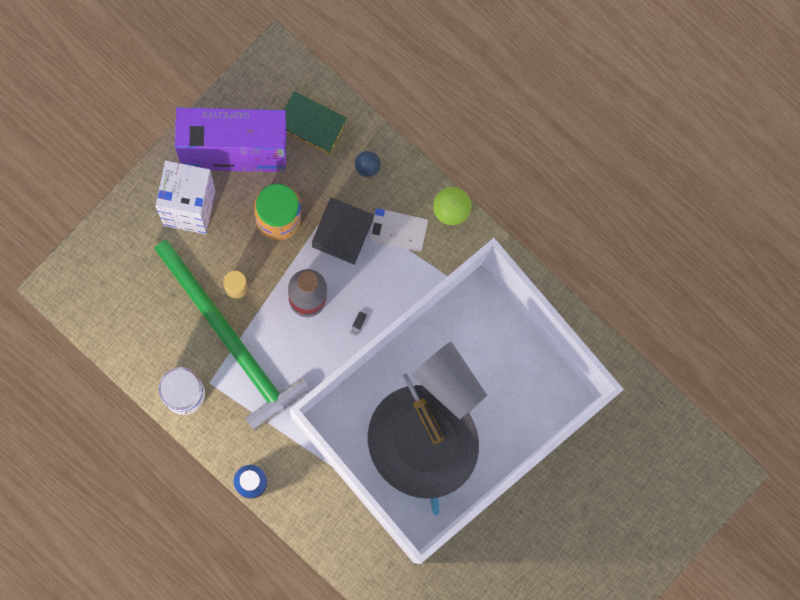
**Question:** What's the length of the vector from the can @ x=181, y=390 to the bottle @ x=250, y=481? Tell me briefly.
**Answer:** 0.18m

**Question:** Work out how far the box @ x=185, y=197 is from the camera's viewpoint. Answer in a sentence.
**Answer:** The camera is 3.36m from the box @ x=185, y=197.

**Question:** What distance is the bottle @ x=250, y=481 from the camera at? Tell me briefly.
**Answer:** Approximately 3.41m.

**Question:** How far away from the viewer does the can @ x=181, y=390 sit? Tell me briefly.
**Answer:** Approximately 3.41m.

**Question:** Tell me the distance between the camera and the ball @ x=367, y=164. Tell me briefly.
**Answer:** Roughly 3.54m.

**Question:** Give me the range from the camera to the spot at pixel x=510, y=318. Answer in a sentence.
**Answer:** The spot at pixel x=510, y=318 sits about 3.56m away.

**Question:** What is the depth value of the spot at pixel x=110, y=176? Tell me briefly.
**Answer:** About 4.52m.

